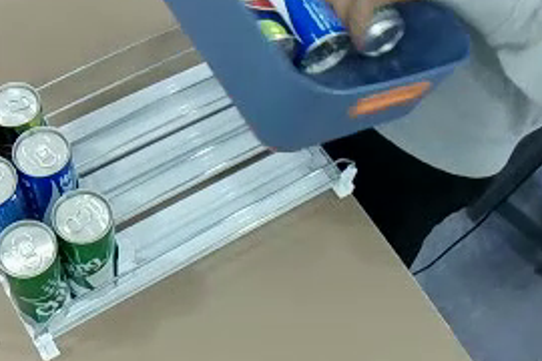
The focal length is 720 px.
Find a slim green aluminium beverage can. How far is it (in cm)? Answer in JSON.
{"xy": [25, 249], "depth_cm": 57.6}
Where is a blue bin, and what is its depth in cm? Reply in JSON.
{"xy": [298, 109], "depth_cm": 54.3}
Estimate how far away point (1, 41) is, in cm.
82.6
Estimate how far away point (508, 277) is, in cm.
178.6
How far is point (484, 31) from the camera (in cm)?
55.0
